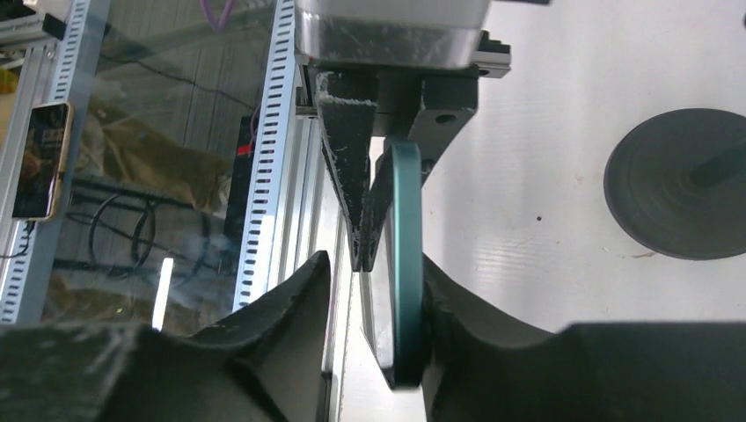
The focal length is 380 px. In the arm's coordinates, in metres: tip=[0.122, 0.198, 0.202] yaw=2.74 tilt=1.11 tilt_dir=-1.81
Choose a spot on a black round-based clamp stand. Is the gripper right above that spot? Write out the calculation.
Black round-based clamp stand: at (675, 178)
Going straight down, the gripper lands at: (442, 278)
Error right in the image ~ 0.172 m
Error up in the image ~ 0.068 m
Image right, in the arm's axes = (cos(yaw), sin(yaw)) = (cos(2.74), sin(2.74)) = (-0.920, 0.391)
Image up, in the arm's axes = (-sin(yaw), cos(yaw)) = (-0.391, -0.920)
Move = error right * image right + error up * image up = 0.172 * (-0.920, 0.391) + 0.068 * (-0.391, -0.920) = (-0.185, 0.005) m
Target = tip + move = (0.122, 0.198) + (-0.185, 0.005) = (-0.063, 0.203) m
Distance to move = sqrt((-0.185)**2 + 0.005**2) = 0.185 m
Lined up (within 0.02 m)? 0.185 >= 0.02, so no
